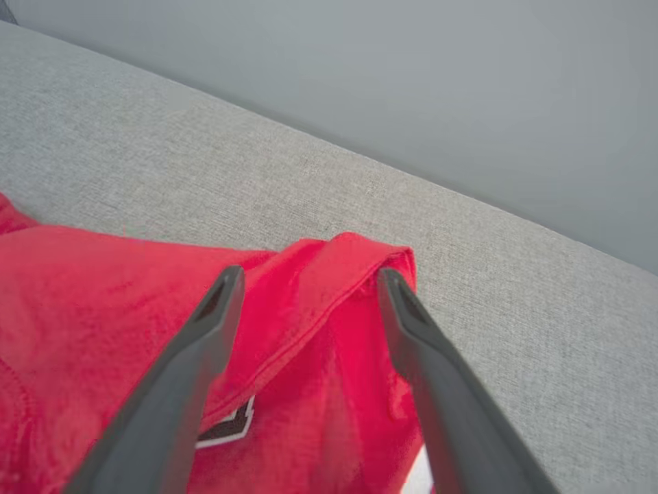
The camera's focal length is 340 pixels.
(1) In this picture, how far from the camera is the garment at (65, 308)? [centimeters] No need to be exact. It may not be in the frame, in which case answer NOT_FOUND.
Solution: 12
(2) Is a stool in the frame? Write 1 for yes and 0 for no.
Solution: 0
